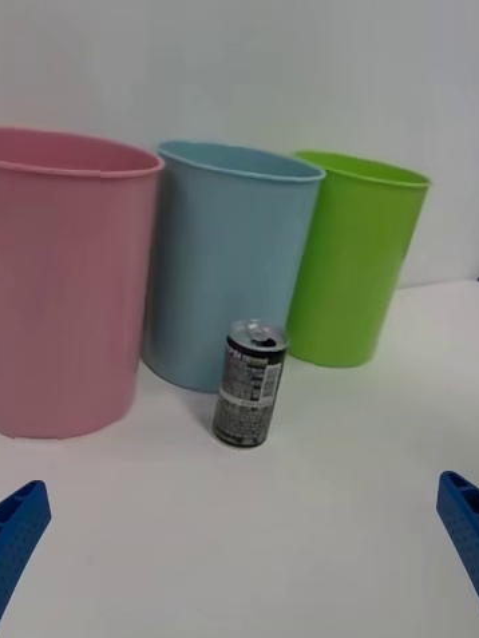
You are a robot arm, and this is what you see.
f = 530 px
The range from the camera to the pink bin at (x=44, y=278) is 14.7 inches.
Between the lime green bin at (x=355, y=257) and the spot at pixel (x=201, y=258), the one that lies farther from the camera is the lime green bin at (x=355, y=257).
The light blue bin at (x=226, y=264) is at a depth of 18.8 inches.
The scene depth at the small dark aluminum can at (x=248, y=385) is 17.1 inches.
